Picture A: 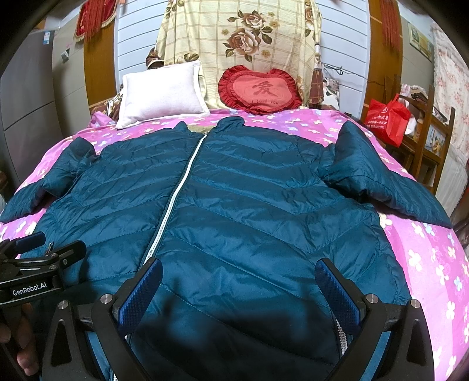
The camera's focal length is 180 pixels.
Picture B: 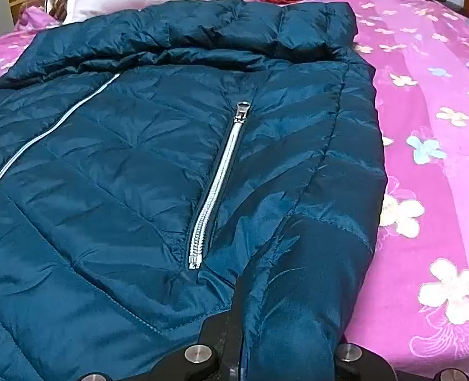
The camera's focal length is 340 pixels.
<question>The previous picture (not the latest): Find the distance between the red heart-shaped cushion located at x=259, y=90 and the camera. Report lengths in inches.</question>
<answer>Its depth is about 31.8in.</answer>
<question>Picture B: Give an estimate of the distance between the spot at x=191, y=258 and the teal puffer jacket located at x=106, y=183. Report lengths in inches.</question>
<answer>Estimated: 3.4in.</answer>
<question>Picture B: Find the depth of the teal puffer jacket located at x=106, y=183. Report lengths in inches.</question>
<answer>The camera is 8.1in from the teal puffer jacket located at x=106, y=183.</answer>
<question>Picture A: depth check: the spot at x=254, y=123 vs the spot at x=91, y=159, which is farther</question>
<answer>The spot at x=254, y=123, it's more distant.</answer>
